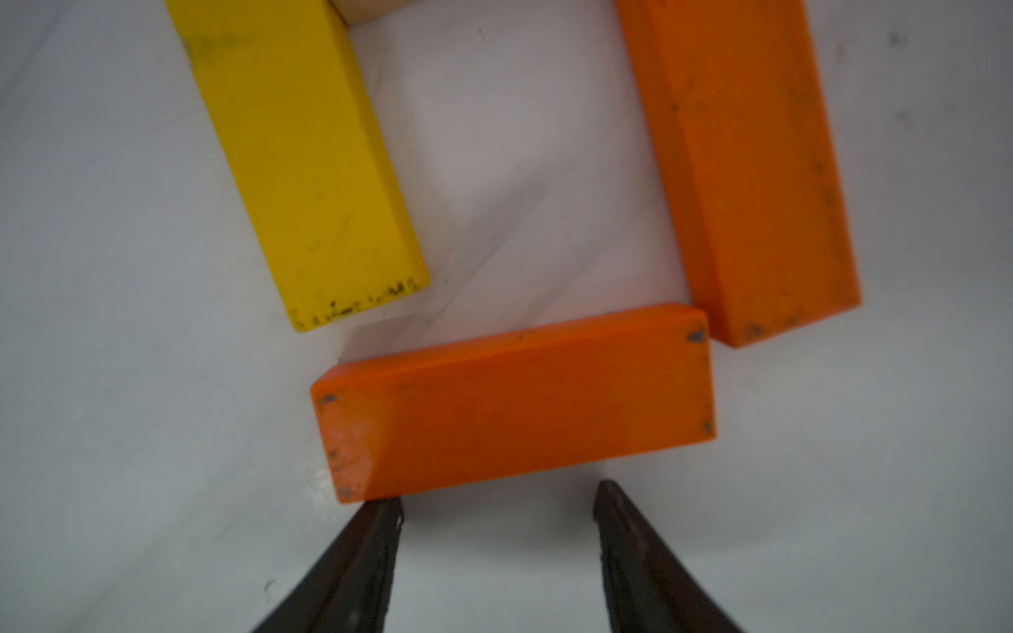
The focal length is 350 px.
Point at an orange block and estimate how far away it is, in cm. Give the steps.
Pixel: (585, 390)
Edge pixels: (322, 439), (709, 368)
Apparent span = √((709 − 322)² + (439 − 368)²) = 393 px
Real span ≈ 9.1 cm
Distance from the camera = focal length × real span / apparent span = 350 × 9.1 / 393 = 8.1 cm
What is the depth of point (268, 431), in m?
0.096
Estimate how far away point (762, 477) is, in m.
0.099
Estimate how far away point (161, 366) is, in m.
0.093
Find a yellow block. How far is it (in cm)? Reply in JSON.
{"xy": [272, 58], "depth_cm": 7.1}
